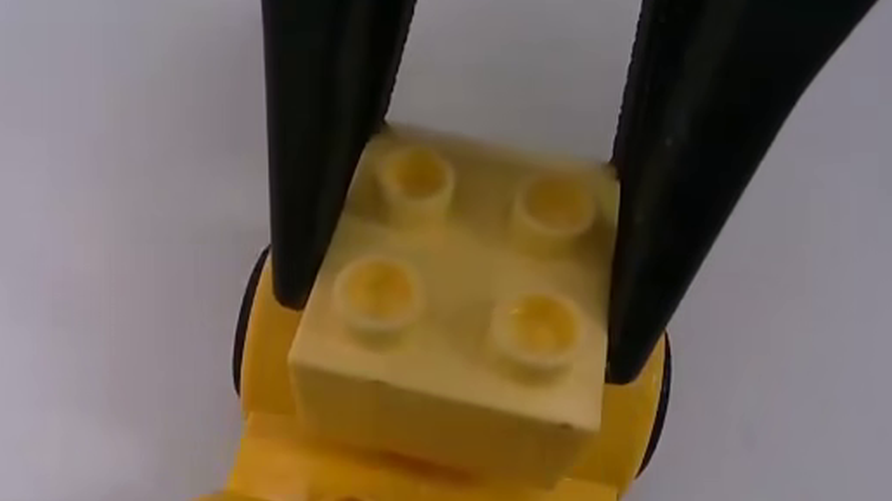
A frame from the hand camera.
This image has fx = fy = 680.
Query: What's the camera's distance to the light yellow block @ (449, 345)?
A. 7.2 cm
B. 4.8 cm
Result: A
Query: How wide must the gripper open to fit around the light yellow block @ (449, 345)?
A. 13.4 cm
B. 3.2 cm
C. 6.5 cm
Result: B
